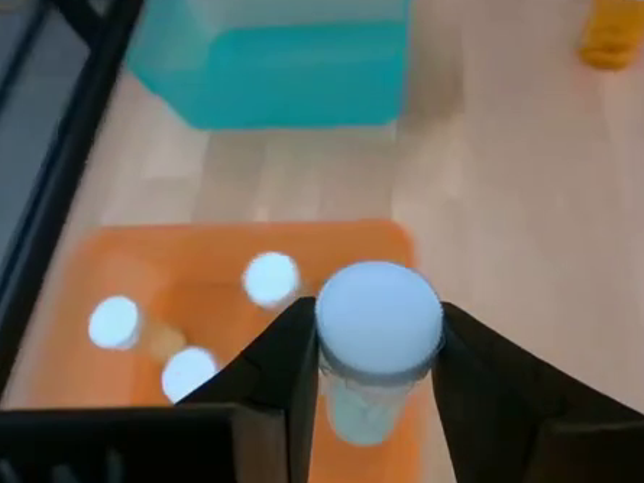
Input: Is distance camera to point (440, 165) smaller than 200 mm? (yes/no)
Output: no
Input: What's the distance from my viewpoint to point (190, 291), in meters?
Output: Estimated at 0.302 m.
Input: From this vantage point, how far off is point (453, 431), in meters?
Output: 0.086 m, roughly.
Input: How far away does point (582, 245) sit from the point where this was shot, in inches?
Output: That's 10.5 in.
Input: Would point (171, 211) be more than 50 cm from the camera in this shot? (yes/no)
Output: no
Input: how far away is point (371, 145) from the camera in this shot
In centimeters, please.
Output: 32.5 cm.
